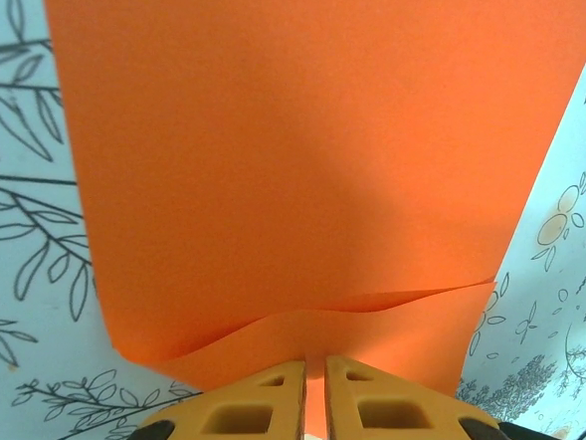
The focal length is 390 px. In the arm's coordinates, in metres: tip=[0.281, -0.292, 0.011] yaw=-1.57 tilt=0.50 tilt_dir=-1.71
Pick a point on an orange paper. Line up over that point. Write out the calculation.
Orange paper: pixel (286, 153)
Going straight down, the gripper lands at: (310, 370)
Gap right in the picture: about -0.004 m
Gap up in the picture: about 0.055 m
Picture right, in the arm's axes = (cos(yaw), sin(yaw)) = (cos(-1.57), sin(-1.57)) = (0.001, -1.000)
Picture up, in the arm's axes = (-sin(yaw), cos(yaw)) = (1.000, 0.001)
Move = gap right * picture right + gap up * picture up = -0.004 * (0.001, -1.000) + 0.055 * (1.000, 0.001) = (0.055, 0.004) m
Goal = tip + move = (0.281, -0.292) + (0.055, 0.004) = (0.336, -0.288) m
Distance to move = sqrt(0.055^2 + 0.004^2) = 0.055 m
Lined up before the move (within 0.02 m)? 0.055 >= 0.02, so no
